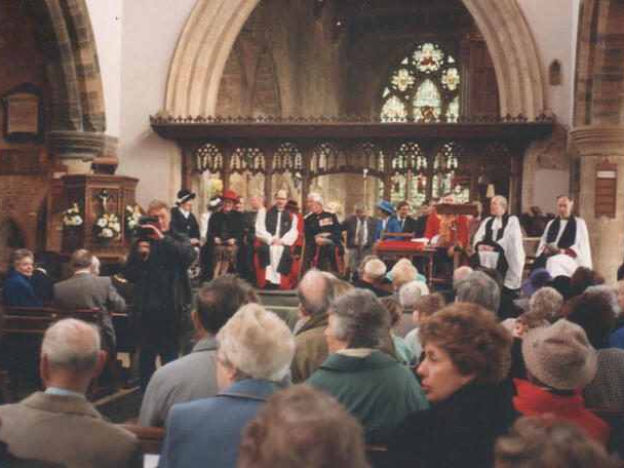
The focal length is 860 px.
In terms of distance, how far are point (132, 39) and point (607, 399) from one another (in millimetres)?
12288

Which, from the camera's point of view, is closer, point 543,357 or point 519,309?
point 543,357

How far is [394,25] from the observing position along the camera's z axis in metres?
27.8

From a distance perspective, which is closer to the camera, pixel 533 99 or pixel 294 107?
pixel 533 99

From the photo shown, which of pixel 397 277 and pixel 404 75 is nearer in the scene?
pixel 397 277

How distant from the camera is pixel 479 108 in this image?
19434 millimetres

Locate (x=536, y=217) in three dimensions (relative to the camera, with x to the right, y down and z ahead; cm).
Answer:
(330, -25, 1272)

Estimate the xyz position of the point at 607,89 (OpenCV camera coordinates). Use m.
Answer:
(4.16, -2.03, 12.19)

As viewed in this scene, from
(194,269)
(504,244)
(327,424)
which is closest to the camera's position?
(327,424)

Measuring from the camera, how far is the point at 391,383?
3.04 m

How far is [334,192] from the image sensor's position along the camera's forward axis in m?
25.7

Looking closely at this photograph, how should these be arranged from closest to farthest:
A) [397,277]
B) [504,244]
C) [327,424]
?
[327,424]
[397,277]
[504,244]

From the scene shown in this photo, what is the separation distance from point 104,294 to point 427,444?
565 centimetres

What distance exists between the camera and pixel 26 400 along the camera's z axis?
2.35m

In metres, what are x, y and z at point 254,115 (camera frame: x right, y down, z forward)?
(-1.43, -2.93, 21.30)

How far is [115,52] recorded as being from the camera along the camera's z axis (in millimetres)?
14485

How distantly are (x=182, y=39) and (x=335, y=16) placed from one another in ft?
42.0

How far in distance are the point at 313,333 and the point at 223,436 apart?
63.7 inches

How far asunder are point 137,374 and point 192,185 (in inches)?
240

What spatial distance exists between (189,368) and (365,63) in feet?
85.2

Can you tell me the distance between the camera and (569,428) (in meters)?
1.33

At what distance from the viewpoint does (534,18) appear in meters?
13.4

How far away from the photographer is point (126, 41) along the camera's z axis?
14.6 metres
